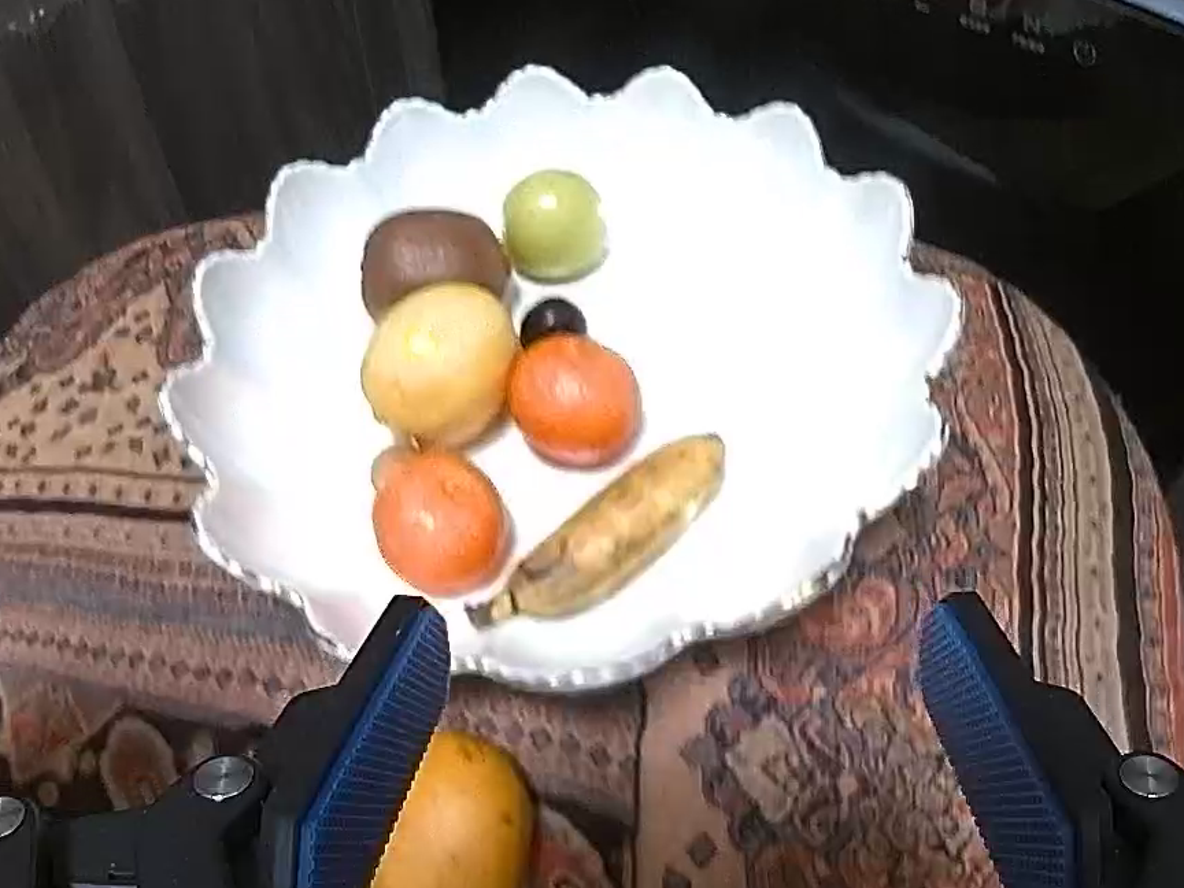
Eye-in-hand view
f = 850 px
[request] Working rightmost-first in the camera view, which should be grasped before the other, the spotted banana or the built-in dishwasher?
[reply] the built-in dishwasher
[request] Suppose the yellow mango is moved to where the built-in dishwasher now sits. Which way does it go in the image, left or right?
[reply] right
[request] If the only one of the yellow mango and the small dark fruit at (551, 319) left unmoved is the one nearest the lens, is the yellow mango left unmoved?
[reply] yes
[request] For the white scalloped plate at (781, 289) to come early in a sideways sweep across the picture, which side should the sweep start on, left or right?
[reply] right
